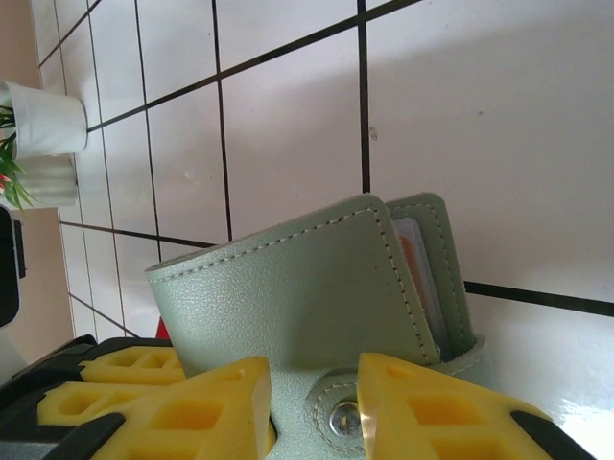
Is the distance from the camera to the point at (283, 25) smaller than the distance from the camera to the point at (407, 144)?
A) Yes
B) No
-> B) No
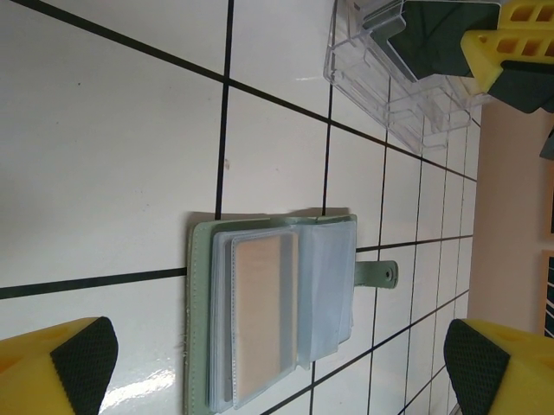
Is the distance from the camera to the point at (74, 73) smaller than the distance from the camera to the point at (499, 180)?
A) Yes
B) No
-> A) Yes
